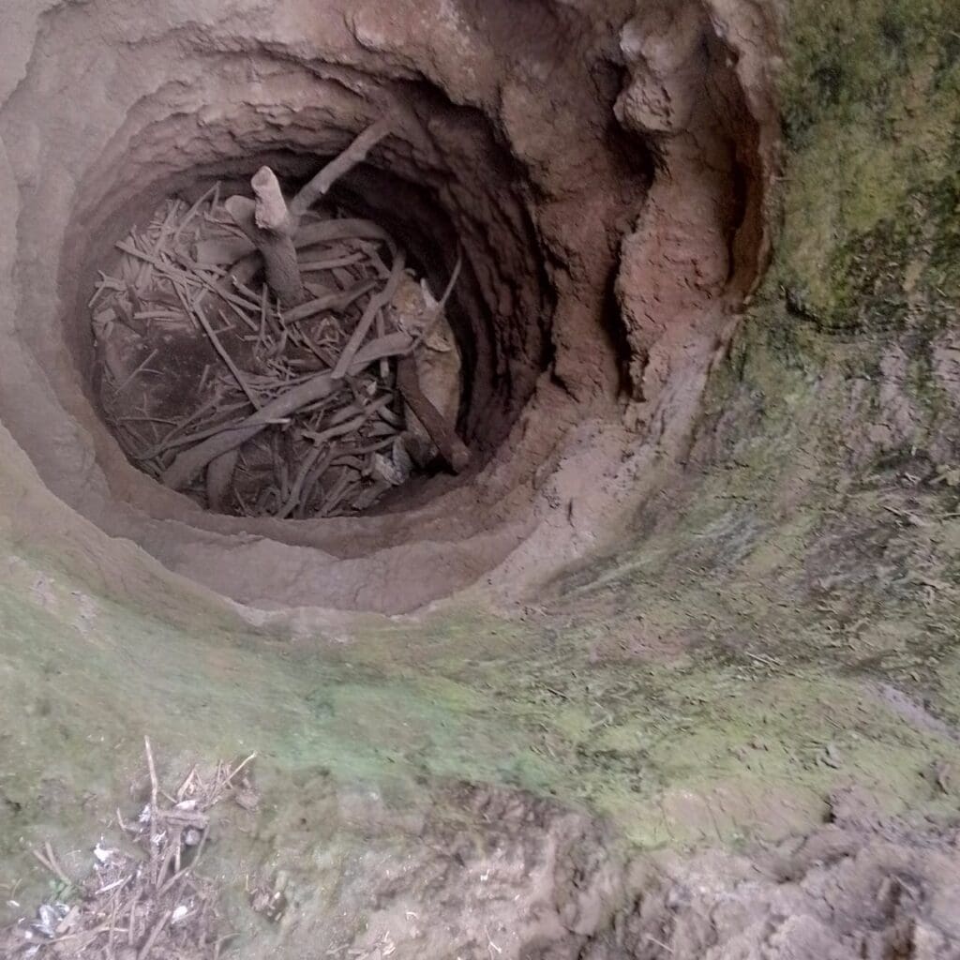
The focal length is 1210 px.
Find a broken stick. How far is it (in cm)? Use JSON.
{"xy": [276, 412], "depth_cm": 298.0}
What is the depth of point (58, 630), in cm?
177.8
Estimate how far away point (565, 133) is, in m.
2.452
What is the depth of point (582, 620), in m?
1.986
